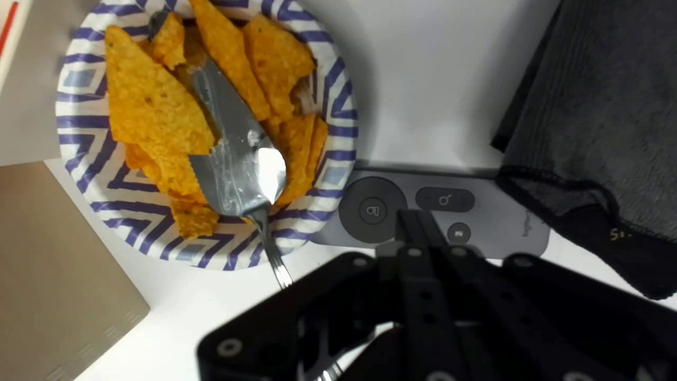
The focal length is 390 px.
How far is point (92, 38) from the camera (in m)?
0.19
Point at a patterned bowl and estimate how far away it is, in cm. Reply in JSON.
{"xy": [341, 133], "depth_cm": 18.5}
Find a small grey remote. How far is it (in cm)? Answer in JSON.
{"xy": [497, 217], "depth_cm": 21.6}
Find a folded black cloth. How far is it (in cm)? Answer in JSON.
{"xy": [597, 106], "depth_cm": 17.5}
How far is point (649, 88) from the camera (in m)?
0.19
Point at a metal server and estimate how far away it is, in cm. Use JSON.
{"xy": [238, 159], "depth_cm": 20.0}
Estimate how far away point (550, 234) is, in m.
0.22
